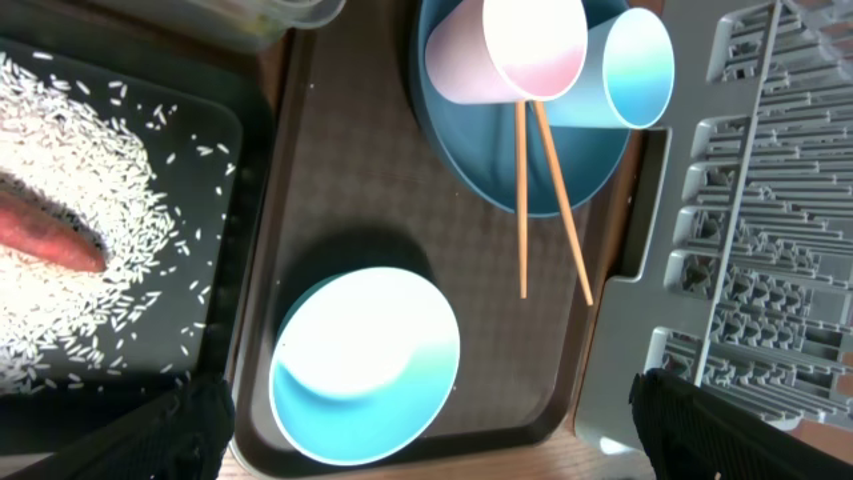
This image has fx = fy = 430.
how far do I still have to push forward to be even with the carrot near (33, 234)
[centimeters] 10.1 cm
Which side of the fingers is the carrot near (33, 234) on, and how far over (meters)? left 0.175 m
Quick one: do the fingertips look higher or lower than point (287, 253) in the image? lower
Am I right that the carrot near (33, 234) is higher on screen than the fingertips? yes
